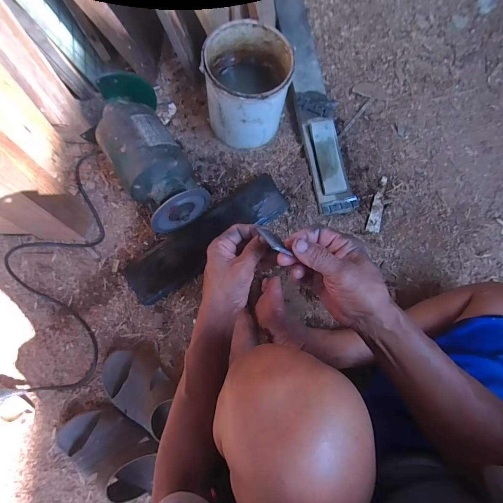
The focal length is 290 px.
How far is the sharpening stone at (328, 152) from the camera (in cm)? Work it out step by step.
Edge pixels: (320, 120), (336, 194)
True size ≈ 17.4 cm
Apparent size = √((336 - 320)² + (194 - 120)²) = 76 px
Distance = focal length × true size / apparent size = 290 × 17.4 / 76 = 66.4 cm
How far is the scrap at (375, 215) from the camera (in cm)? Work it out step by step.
Edge pixels: (380, 193), (370, 233)
True size ≈ 9.6 cm
Apparent size = √((380 - 370)² + (233 - 193)²) = 41 px
Distance = focal length × true size / apparent size = 290 × 9.6 / 41 = 67.9 cm
